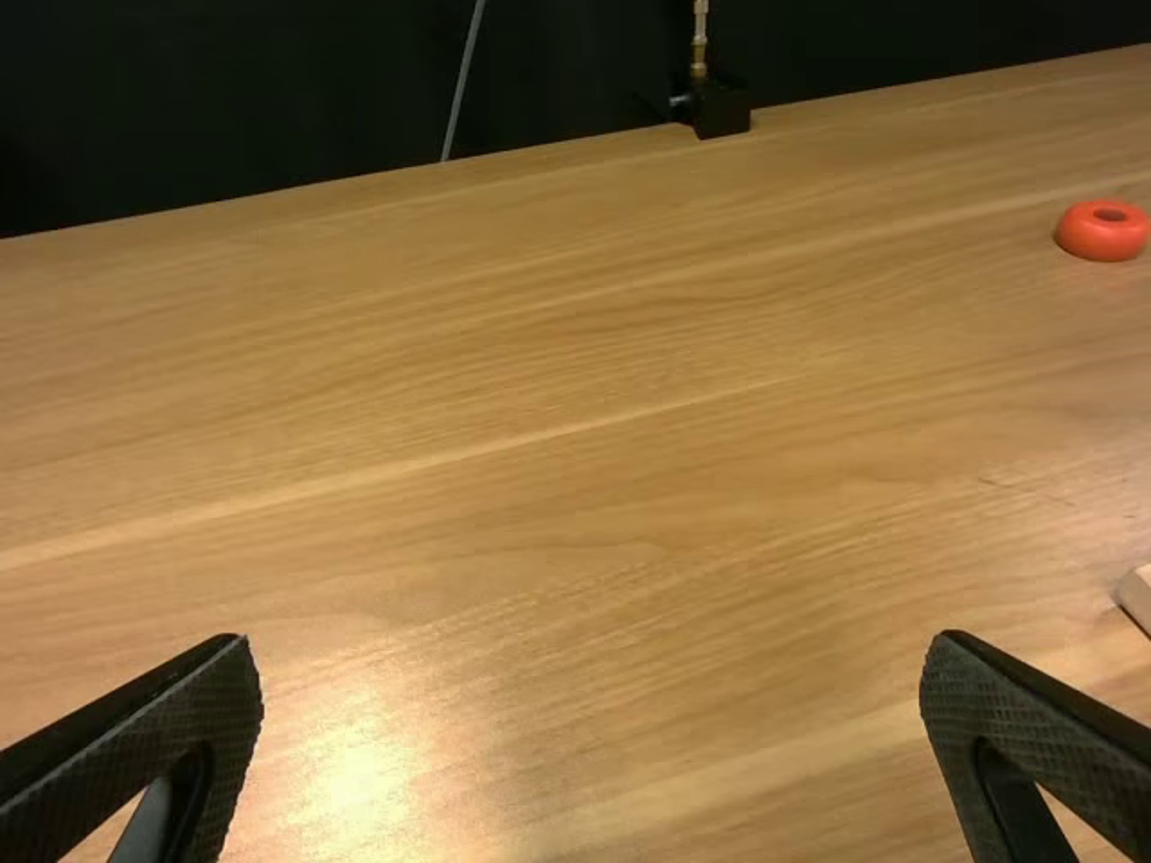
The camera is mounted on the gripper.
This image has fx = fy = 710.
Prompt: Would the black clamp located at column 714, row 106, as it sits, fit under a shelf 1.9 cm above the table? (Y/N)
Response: N.

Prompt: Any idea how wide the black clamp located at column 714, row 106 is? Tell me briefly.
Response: About 6.6 cm across.

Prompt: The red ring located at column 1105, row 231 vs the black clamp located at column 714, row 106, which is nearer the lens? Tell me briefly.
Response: The red ring sits closer.

